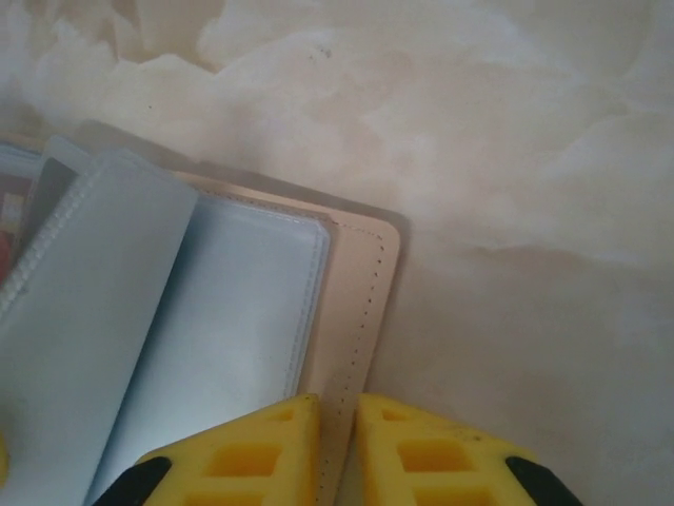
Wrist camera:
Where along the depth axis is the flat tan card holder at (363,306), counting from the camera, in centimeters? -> It's roughly 9.2 centimeters from the lens.
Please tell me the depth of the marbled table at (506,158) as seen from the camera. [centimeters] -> Roughly 8.5 centimeters from the viewpoint.
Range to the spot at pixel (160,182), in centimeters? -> Around 10.0 centimeters.
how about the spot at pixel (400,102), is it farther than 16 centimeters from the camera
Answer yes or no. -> no
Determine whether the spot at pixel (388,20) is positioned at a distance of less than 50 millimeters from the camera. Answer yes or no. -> no
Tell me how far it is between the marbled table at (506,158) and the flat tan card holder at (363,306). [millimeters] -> Just about 43 millimeters.
